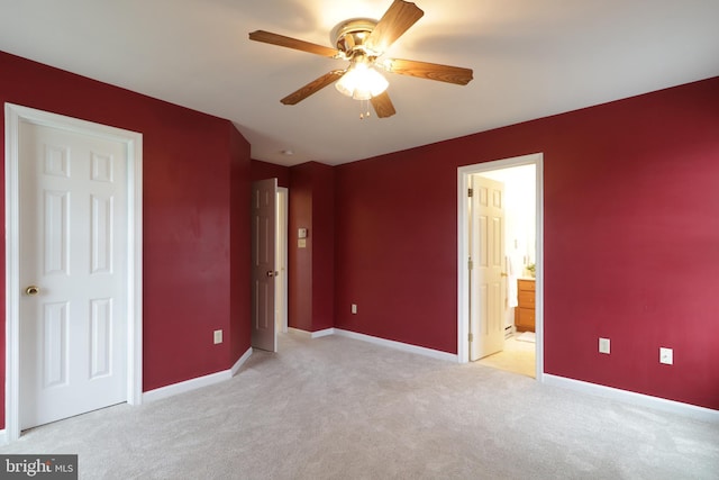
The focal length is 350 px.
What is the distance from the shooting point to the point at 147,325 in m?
2.80

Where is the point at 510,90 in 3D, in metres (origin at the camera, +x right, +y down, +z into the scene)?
(1.14, -1.13, 2.65)

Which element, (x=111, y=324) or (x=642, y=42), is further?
(x=111, y=324)

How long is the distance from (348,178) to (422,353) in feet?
8.32

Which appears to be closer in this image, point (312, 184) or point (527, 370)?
point (527, 370)

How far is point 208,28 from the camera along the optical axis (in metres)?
1.91

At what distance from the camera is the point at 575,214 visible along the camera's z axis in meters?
3.07

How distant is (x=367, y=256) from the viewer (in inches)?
187

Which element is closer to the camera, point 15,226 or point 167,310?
point 15,226

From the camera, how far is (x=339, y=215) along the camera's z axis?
201 inches

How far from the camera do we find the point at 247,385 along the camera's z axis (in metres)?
3.16

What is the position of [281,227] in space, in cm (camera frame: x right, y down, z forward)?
(-115, -18, 519)

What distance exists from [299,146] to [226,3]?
2.43 metres

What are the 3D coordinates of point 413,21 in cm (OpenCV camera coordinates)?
(23, -92, 149)

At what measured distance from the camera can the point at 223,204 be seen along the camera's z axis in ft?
10.8

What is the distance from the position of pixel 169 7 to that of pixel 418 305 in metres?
3.52

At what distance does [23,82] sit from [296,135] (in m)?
2.09

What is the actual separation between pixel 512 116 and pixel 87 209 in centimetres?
355

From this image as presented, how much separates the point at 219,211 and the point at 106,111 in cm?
111

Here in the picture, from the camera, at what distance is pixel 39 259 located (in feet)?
7.77

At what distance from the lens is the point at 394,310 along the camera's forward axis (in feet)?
14.5

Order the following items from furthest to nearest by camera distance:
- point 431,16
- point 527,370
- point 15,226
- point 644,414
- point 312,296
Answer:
point 312,296 > point 527,370 > point 644,414 > point 15,226 > point 431,16

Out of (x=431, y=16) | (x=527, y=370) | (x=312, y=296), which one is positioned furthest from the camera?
(x=312, y=296)
